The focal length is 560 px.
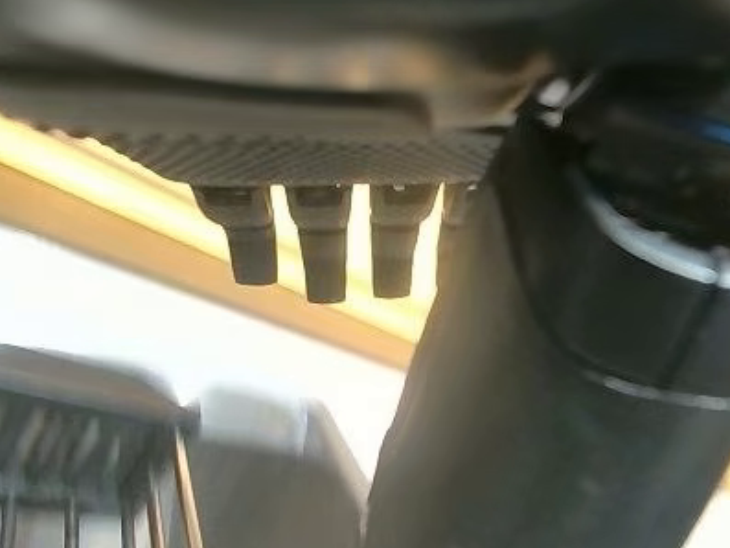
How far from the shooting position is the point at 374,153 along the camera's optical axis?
80 millimetres

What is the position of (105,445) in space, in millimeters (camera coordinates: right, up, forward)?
(-138, -93, 299)

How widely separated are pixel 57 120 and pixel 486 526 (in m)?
0.068

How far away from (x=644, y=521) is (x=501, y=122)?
1.89 inches

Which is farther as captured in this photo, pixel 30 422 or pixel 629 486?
pixel 30 422

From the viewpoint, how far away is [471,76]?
5.6 centimetres

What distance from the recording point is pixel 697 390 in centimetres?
5.2

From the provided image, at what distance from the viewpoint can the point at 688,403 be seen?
53mm

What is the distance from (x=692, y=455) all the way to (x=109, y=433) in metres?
0.305

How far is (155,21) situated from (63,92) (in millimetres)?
15

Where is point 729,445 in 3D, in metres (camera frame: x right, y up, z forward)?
(0.039, -0.018, 0.057)

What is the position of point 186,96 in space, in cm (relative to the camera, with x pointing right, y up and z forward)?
(-1.8, 1.8, 6.0)

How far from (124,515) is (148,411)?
57 mm

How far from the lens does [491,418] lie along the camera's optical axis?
0.202 ft

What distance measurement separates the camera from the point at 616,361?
0.174 ft

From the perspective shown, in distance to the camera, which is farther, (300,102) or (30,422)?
(30,422)

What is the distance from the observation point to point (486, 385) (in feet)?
0.201

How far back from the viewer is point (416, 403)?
72 millimetres

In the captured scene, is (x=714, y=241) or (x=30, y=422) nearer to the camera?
(x=714, y=241)

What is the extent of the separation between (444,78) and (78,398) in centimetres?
29.3

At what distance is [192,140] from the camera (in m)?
0.080
